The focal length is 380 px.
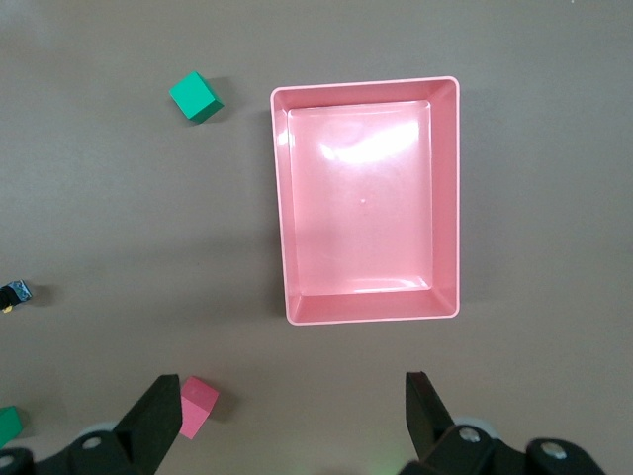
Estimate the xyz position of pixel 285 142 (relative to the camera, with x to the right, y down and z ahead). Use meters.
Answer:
(-0.049, -0.142, 0.562)

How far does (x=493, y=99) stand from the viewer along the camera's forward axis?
57.0cm

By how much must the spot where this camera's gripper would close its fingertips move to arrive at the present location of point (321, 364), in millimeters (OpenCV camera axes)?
(16, 155, 490)

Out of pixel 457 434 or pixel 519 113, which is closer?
pixel 457 434

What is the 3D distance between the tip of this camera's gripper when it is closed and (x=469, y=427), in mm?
78

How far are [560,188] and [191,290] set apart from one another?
2.007 ft

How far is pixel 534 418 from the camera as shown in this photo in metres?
0.659

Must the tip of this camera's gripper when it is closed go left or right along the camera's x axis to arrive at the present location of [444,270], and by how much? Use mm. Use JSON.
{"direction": "right", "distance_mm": 198}

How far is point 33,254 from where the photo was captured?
63.4 centimetres

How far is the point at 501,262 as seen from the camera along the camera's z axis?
613mm

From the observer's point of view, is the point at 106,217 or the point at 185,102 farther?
the point at 106,217

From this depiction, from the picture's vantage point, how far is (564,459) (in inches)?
3.58

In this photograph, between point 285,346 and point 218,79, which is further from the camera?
point 285,346

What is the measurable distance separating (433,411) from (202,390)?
61.2 cm

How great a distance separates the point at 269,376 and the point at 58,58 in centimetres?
60.5

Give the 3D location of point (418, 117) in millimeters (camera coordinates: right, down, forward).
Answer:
(151, -184, 577)

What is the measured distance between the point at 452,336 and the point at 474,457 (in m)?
0.584

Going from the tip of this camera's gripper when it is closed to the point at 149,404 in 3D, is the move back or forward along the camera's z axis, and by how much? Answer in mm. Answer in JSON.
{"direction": "back", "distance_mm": 39}

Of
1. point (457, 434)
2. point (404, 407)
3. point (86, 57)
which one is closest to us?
point (457, 434)

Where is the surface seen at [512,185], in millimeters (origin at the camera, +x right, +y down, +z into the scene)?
(301, -83, 591)

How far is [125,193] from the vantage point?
612mm

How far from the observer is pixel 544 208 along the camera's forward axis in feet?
1.953

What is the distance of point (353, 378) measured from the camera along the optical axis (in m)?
0.656

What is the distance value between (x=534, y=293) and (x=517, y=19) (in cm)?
41.8

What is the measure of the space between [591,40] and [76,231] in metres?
0.845

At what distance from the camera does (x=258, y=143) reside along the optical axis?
0.593 m

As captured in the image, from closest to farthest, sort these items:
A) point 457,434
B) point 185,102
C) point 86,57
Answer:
point 457,434
point 185,102
point 86,57
